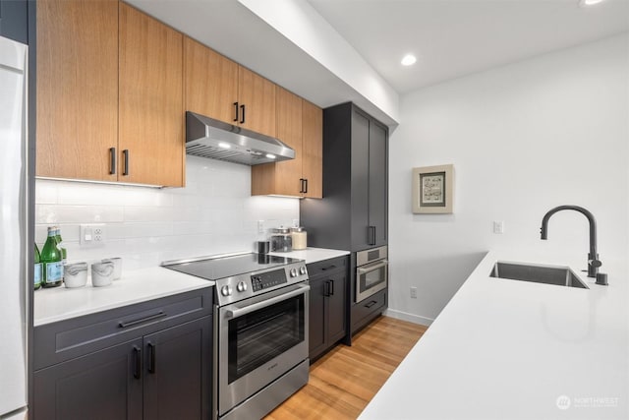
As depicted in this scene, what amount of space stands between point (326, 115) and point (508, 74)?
178 centimetres

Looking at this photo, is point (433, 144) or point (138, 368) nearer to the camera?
point (138, 368)

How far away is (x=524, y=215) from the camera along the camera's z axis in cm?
259

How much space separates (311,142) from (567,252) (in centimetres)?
247

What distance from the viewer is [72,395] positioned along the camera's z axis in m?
1.09

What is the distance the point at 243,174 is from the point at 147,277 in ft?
3.86

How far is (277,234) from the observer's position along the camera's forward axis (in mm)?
2688

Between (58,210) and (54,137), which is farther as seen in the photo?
(58,210)

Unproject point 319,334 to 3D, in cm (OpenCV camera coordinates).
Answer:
(5, 105, 236)

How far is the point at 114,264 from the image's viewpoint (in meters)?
1.53

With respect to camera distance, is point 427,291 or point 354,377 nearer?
point 354,377

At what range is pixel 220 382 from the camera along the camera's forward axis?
1.52 m

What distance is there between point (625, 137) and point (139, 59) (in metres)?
3.48

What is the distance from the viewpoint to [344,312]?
2.70 metres

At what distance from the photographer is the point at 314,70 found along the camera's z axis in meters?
2.12

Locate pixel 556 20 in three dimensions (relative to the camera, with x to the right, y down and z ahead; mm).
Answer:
(1794, -1405, 2068)

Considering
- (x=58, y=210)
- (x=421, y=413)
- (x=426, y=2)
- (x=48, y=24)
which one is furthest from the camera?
(x=426, y=2)

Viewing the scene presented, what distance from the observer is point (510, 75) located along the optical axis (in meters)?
2.68

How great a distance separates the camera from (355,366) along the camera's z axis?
2.35m

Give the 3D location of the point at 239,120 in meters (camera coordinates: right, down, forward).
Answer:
(-0.55, -0.65, 2.04)

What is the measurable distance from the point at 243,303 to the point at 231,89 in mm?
1473

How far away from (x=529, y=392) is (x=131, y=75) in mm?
2024

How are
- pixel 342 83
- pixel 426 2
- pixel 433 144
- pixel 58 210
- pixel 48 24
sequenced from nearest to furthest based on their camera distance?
pixel 48 24
pixel 58 210
pixel 426 2
pixel 342 83
pixel 433 144
